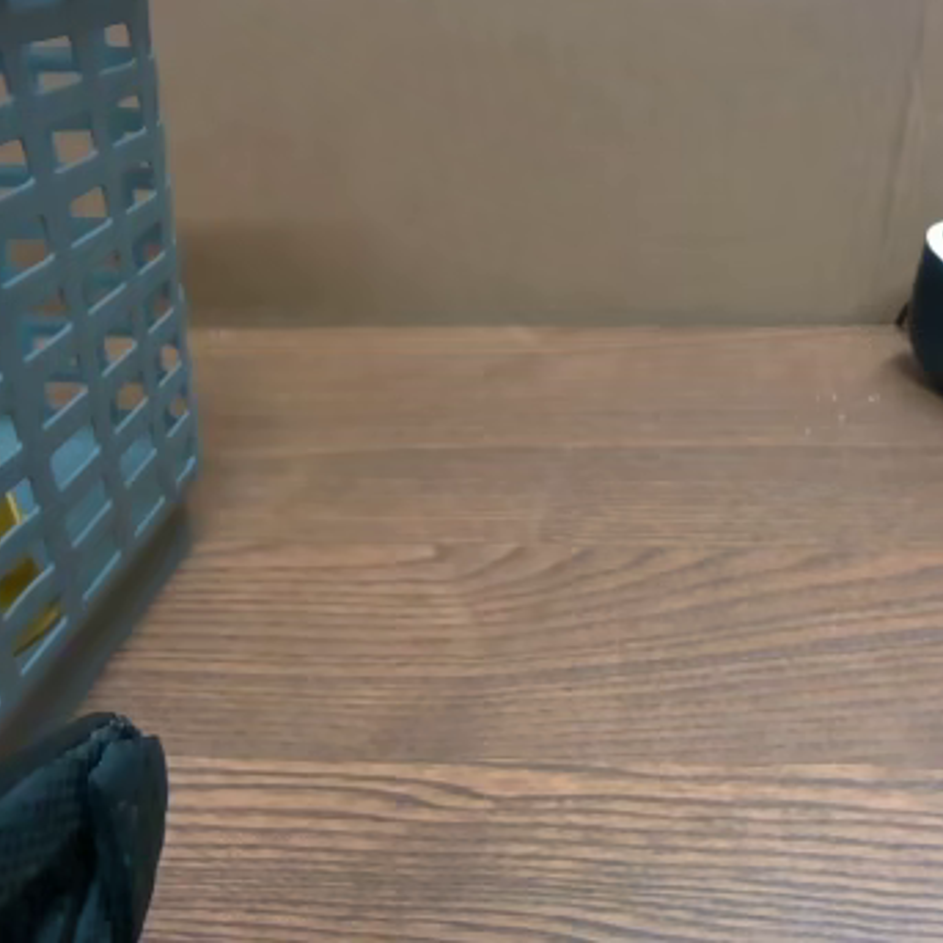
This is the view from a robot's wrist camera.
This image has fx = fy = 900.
Input: If you stood beside the camera facing the same way as the lens, which side is the basket located at 53,367 on, left or right?
(A) left (B) right
Output: A
Input: If you stood behind the camera looking the way it points, which hand would be on the side of the basket located at 53,367: right or left?
(A) right (B) left
Output: B
